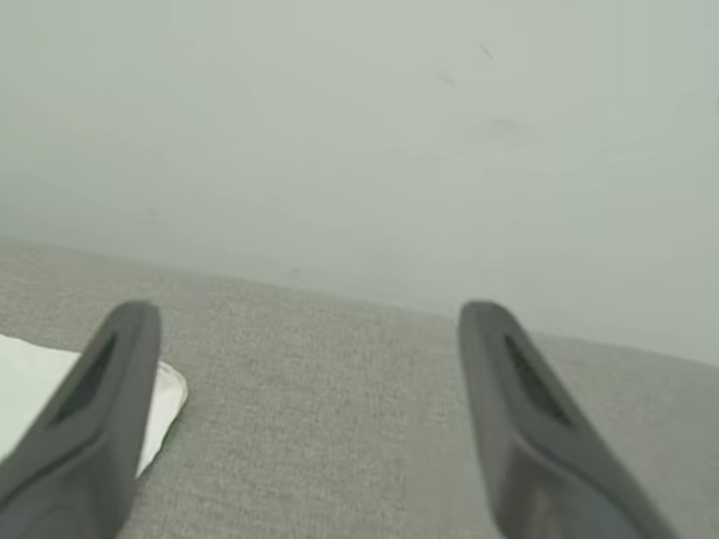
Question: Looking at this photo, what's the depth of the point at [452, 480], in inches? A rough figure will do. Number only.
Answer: 12

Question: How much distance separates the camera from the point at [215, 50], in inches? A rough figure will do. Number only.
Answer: 23

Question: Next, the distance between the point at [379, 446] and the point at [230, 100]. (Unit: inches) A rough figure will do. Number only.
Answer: 14

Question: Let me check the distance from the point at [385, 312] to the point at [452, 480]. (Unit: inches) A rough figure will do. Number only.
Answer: 6

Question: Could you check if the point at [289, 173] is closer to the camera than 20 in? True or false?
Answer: False

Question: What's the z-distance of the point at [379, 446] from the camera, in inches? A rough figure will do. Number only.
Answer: 13

